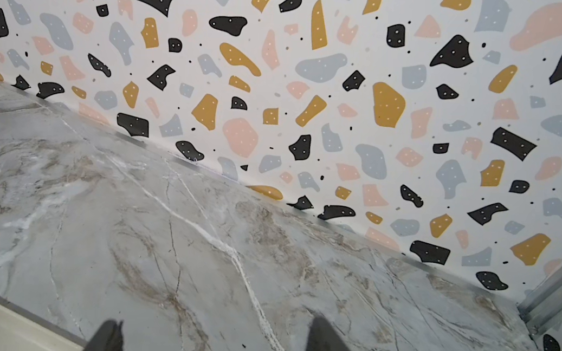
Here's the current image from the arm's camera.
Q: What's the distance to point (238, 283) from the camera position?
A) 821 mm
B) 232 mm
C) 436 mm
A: C
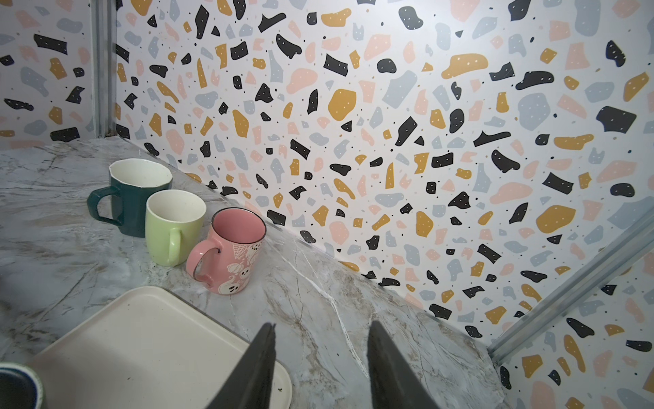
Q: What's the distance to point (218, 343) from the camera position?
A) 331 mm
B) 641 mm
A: A
